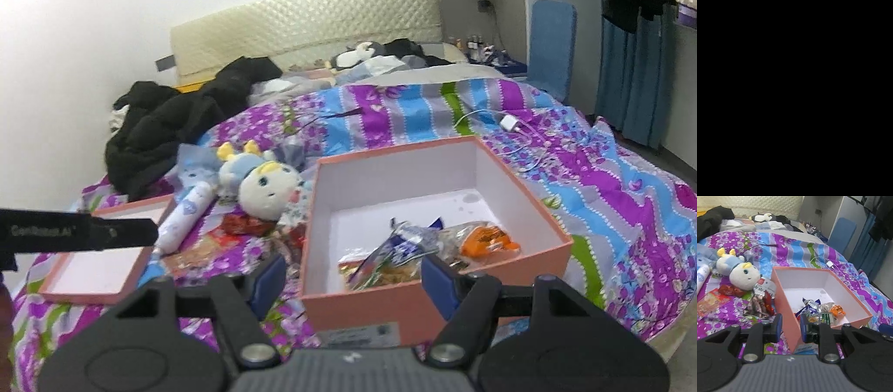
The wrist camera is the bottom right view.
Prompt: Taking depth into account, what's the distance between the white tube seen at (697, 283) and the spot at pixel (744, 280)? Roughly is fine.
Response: About 21 centimeters, straight-line.

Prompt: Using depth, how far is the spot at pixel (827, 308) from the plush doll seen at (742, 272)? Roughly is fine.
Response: 38 centimeters or so.

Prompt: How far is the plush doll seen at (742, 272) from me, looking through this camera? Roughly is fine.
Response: I'd estimate 52 centimeters.

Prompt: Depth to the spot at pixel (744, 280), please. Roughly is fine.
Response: Around 52 centimeters.

